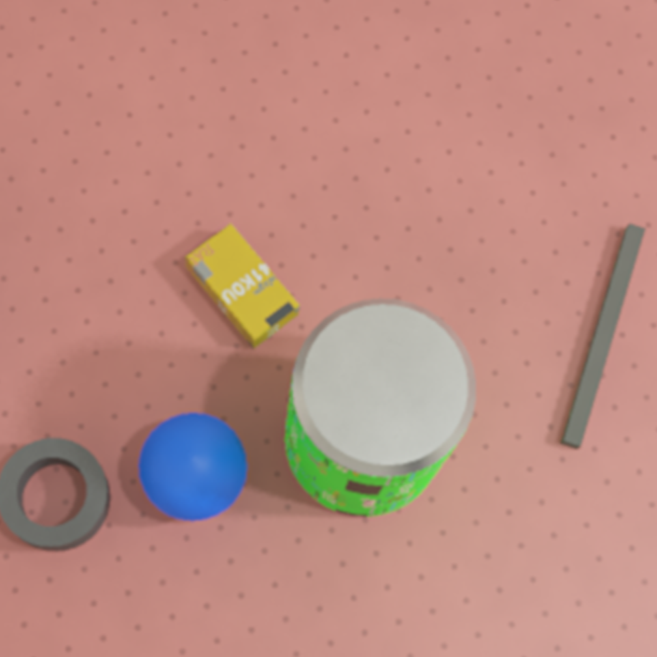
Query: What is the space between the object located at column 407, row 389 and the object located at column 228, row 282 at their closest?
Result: ~3 cm.
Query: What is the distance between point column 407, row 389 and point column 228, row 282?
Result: ~14 cm.
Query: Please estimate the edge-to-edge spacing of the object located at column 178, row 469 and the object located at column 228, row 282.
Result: ~4 cm.
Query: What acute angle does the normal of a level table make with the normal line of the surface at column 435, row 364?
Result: ~0°.
